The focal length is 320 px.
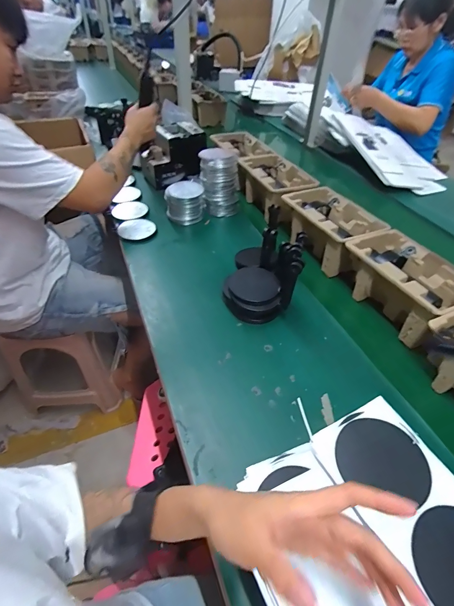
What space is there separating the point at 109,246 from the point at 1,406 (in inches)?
30.22

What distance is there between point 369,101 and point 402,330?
129.6cm

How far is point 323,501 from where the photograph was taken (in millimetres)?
231

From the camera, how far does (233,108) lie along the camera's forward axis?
6.393 feet

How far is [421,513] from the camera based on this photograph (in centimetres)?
30.8

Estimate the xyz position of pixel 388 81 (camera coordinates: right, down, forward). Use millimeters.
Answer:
(791, -1083, 1558)

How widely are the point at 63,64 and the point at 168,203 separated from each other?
1721mm

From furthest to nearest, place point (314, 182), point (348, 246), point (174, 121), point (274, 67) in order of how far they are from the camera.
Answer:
1. point (274, 67)
2. point (174, 121)
3. point (314, 182)
4. point (348, 246)

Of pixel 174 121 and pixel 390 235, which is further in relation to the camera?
pixel 174 121

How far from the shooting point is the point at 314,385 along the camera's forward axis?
0.520 metres

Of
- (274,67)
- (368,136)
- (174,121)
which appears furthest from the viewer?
(274,67)

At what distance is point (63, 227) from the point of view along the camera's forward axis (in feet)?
3.882

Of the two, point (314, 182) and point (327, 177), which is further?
point (327, 177)

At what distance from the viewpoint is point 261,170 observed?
91.2cm

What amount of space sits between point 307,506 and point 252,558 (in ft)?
0.168

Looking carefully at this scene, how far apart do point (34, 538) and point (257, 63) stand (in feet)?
8.406

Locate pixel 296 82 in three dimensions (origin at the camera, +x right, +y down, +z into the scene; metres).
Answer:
(0.403, -1.273, 1.845)

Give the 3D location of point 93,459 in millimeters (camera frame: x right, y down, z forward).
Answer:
(-491, 572, 1170)

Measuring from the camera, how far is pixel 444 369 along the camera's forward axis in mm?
500

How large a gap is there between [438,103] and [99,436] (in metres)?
1.920

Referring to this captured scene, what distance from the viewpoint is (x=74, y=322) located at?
2.961 ft

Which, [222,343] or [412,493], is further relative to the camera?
[222,343]

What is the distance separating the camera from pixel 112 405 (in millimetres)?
1246
